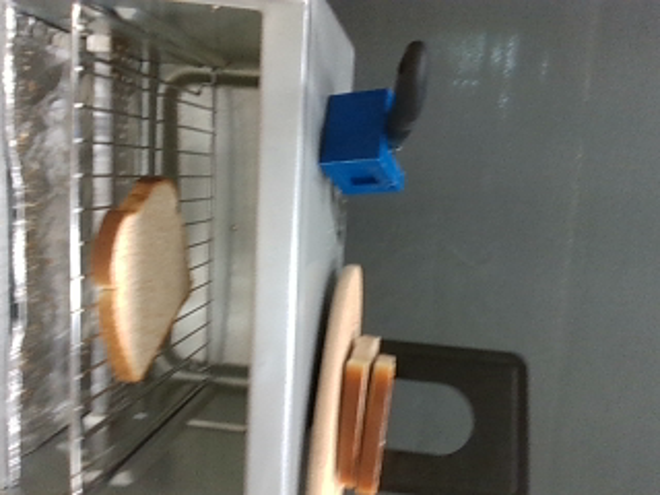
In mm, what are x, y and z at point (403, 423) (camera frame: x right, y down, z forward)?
(67, 189, 668)

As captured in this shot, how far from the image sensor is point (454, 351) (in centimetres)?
51.7

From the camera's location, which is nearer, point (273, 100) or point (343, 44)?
point (273, 100)

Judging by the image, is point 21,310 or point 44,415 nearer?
point 21,310

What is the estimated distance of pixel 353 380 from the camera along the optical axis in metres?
0.399

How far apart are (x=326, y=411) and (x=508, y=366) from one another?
0.183 meters

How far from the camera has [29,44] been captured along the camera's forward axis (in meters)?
0.384

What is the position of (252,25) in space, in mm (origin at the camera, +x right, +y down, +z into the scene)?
(-50, -126, 366)

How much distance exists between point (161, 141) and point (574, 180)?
40.0cm

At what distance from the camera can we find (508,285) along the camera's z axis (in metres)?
0.648

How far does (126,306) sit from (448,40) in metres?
0.442

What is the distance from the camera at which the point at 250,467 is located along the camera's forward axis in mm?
358

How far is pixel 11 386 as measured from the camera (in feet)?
1.174

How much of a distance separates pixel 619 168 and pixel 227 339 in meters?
0.416

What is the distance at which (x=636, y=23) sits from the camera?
0.622 metres

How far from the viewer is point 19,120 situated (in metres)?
0.379

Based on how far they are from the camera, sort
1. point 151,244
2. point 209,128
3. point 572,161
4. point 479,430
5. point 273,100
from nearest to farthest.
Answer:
1. point 273,100
2. point 151,244
3. point 479,430
4. point 209,128
5. point 572,161

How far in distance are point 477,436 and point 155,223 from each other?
28.9cm

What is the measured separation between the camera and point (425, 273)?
66.0 centimetres

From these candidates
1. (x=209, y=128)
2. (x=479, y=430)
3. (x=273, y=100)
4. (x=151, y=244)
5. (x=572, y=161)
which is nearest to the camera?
(x=273, y=100)

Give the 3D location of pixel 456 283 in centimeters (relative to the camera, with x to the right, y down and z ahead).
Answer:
(12.2, 4.0, 65.6)

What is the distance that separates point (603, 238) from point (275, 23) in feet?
1.441

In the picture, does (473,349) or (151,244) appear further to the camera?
(473,349)
